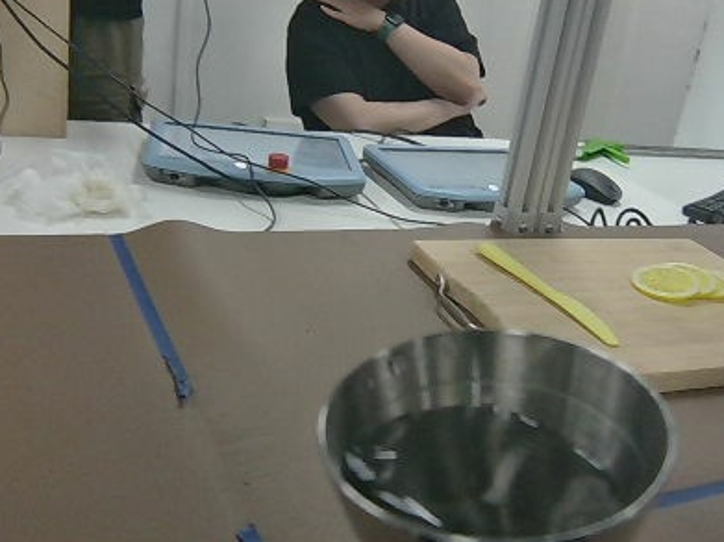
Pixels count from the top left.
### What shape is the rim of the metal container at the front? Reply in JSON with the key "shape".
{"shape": "round"}

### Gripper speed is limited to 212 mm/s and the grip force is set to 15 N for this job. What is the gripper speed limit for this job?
The gripper speed limit is 212 mm/s.

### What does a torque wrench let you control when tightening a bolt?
The amount of torque applied

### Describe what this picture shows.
A shiny metal container of liquid stands on a brown-covered table near a wooden board with a yellow knife and lemon slices, while a person in a black T-shirt is behind a white table in the background.

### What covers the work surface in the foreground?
The work surface is covered with a plain brown sheet marked with strips of blue tape.

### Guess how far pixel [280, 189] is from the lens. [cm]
Estimated at 115.1 cm.

